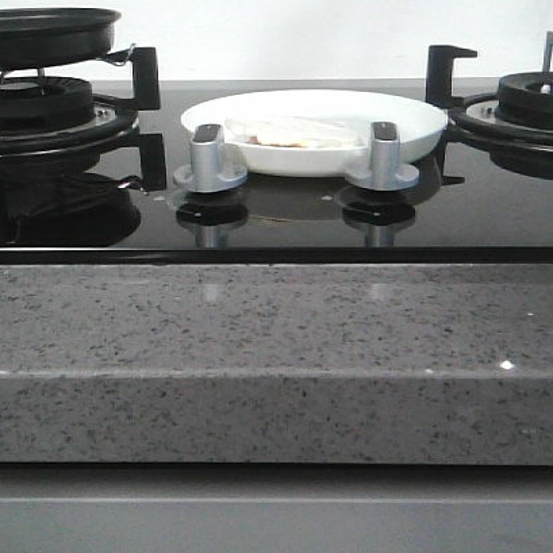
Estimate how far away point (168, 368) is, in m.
0.233
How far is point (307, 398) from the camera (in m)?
0.235
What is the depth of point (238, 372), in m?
0.233
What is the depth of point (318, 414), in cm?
23.7
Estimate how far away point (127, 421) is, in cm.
24.0
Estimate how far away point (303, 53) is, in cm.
77.5
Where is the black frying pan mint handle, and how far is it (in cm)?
(23, 37), 43.4 cm
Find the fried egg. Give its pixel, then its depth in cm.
(258, 130), 39.1 cm
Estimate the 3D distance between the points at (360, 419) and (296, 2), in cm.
62.2
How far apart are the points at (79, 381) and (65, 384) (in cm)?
0.5
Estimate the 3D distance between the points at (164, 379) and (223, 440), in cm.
3.3
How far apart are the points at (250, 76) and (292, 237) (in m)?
0.210
